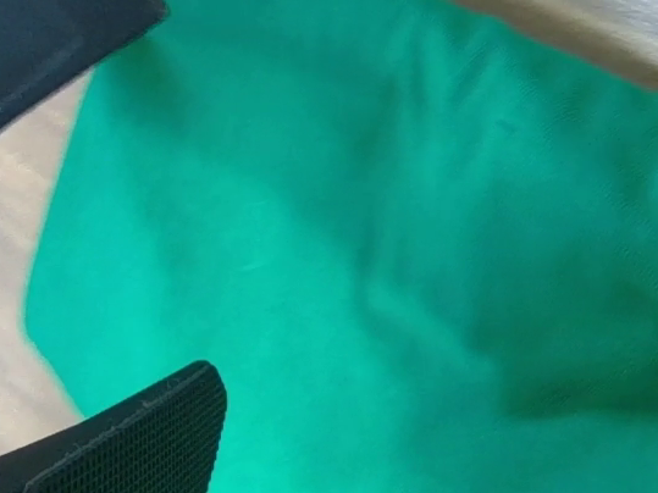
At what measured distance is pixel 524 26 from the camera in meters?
0.182

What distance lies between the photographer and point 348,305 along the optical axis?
196 mm

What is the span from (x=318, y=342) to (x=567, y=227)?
0.073 meters

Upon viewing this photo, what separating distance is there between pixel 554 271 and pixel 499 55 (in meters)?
0.049

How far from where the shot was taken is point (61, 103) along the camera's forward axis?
32.5 cm

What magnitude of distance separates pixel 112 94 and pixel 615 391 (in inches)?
6.63

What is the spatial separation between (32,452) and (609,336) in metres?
0.109

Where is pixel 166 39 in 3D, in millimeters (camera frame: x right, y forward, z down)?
(-43, 230, -56)

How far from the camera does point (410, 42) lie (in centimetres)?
18.6

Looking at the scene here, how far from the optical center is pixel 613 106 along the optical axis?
0.521 ft

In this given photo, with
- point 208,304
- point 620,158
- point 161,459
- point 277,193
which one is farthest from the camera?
point 208,304

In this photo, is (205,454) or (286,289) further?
(286,289)

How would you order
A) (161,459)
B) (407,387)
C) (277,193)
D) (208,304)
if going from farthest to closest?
(208,304) → (277,193) → (407,387) → (161,459)

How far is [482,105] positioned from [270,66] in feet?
0.205

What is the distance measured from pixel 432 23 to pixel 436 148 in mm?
29

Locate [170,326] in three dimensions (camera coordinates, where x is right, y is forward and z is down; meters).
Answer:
(-0.045, 0.245, 0.024)

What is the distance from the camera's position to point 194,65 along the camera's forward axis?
22.5 centimetres

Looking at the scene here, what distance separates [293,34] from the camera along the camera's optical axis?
0.206 m

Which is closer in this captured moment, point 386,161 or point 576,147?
point 576,147

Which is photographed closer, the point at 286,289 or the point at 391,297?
the point at 391,297

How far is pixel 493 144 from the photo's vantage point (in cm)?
17.0

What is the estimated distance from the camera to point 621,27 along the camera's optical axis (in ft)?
0.544

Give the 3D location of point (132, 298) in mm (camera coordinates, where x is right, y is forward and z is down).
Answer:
(-58, 258, 16)
